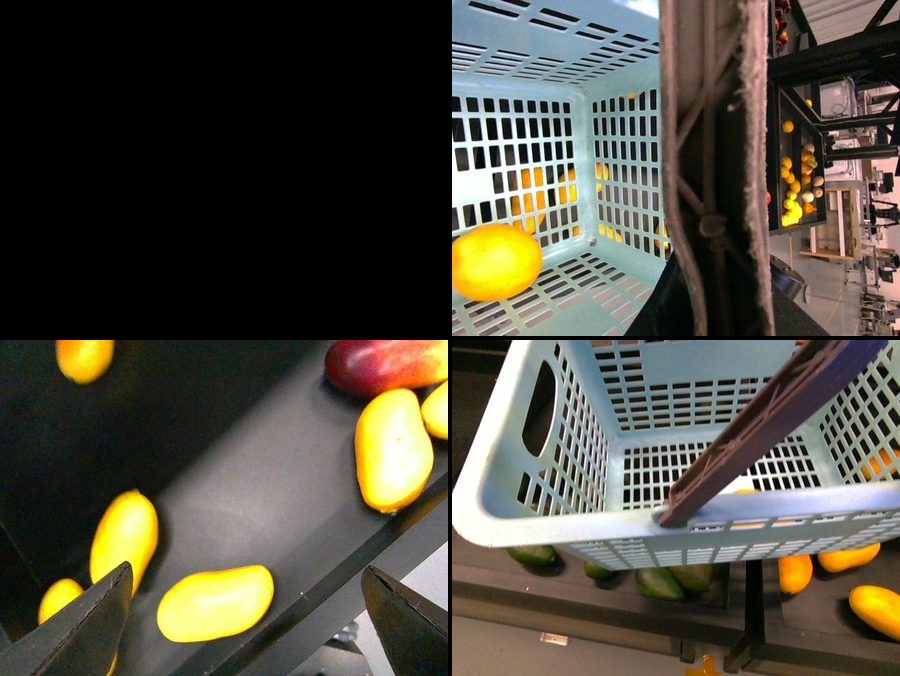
what depth is point 799,319 at
(in mm) -> 56 millimetres
